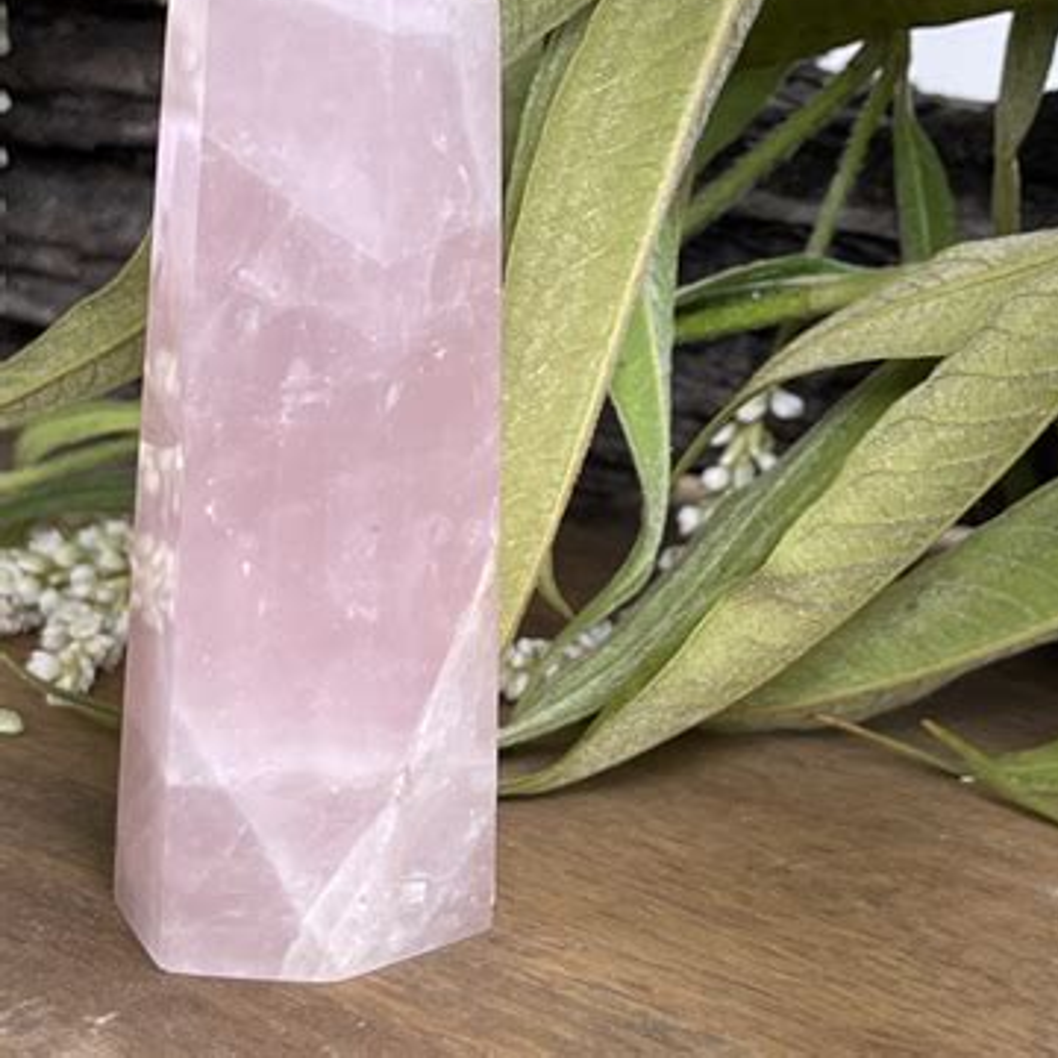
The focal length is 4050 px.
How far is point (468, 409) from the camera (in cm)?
27.2
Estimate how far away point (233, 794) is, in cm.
26.8
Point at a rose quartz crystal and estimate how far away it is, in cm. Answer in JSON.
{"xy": [321, 421], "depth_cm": 26.5}
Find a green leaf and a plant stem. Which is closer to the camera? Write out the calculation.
Green leaf: pixel (639, 163), depth ≈ 29.0 cm
Plant stem: pixel (853, 157), depth ≈ 36.2 cm
Compare the depths: 29.0 < 36.2
Answer: green leaf
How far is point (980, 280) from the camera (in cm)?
30.4
